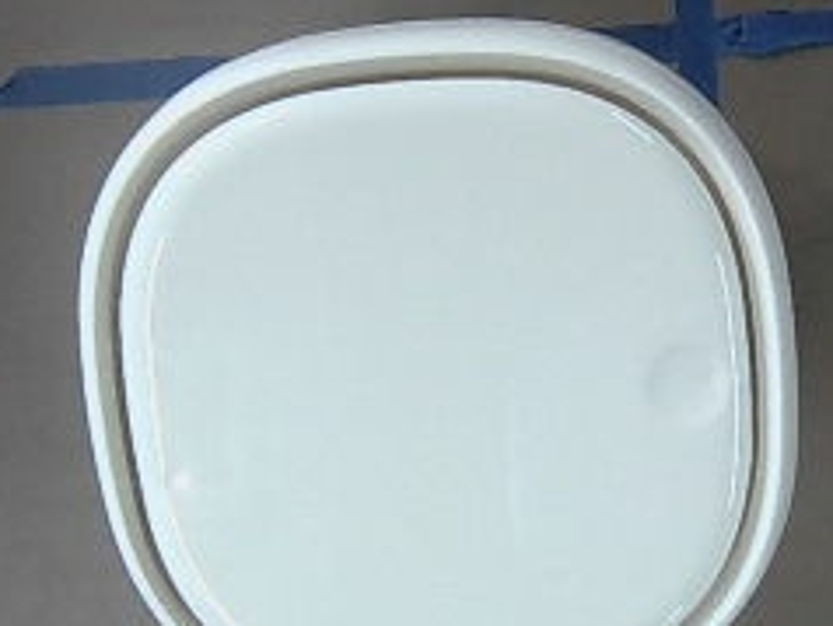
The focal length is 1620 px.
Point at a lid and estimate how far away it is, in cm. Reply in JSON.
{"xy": [435, 302], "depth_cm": 29.4}
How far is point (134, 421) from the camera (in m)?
0.299
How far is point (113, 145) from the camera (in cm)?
42.0
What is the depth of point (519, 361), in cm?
29.7
